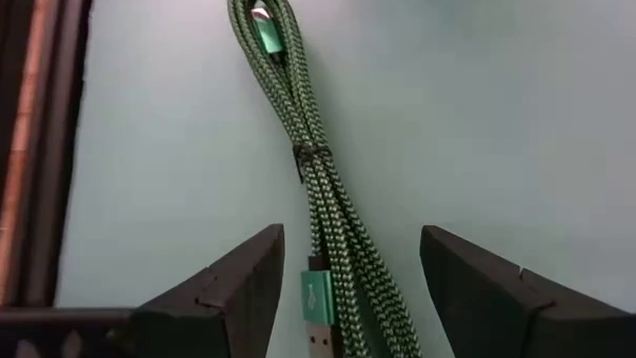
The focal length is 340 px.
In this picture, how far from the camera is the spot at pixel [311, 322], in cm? about 13.5 centimetres
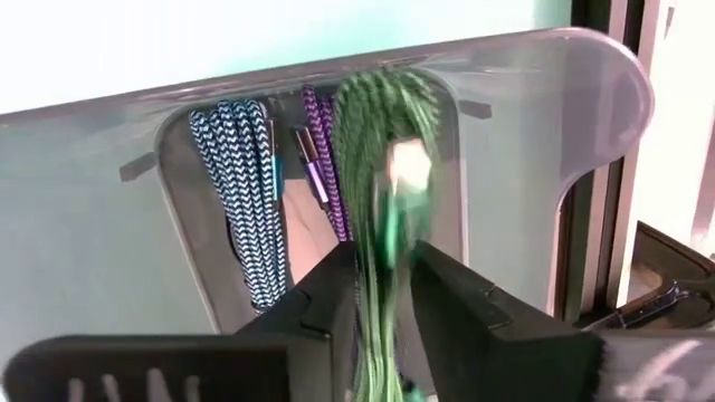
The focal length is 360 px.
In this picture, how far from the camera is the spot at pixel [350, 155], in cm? about 10.6 centimetres
